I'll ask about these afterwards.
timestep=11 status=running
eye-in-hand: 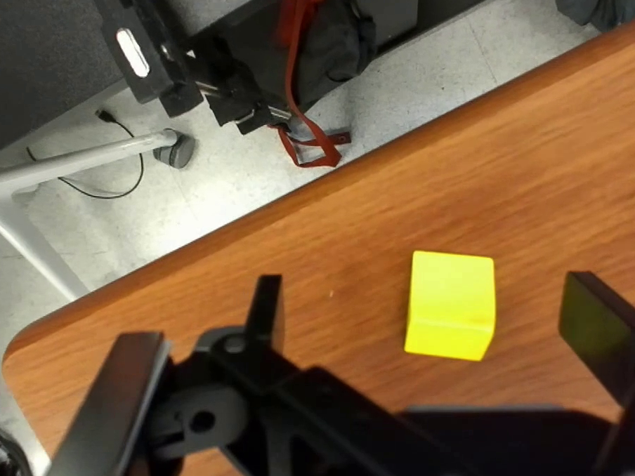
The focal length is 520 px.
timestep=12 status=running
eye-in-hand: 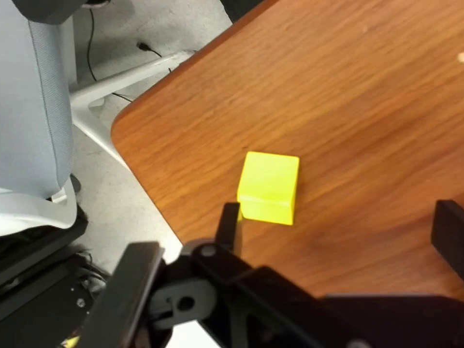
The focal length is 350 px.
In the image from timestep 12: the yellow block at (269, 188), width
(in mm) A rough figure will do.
31
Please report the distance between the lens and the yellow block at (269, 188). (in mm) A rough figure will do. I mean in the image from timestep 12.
184
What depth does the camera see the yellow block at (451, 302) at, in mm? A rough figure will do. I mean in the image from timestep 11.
181
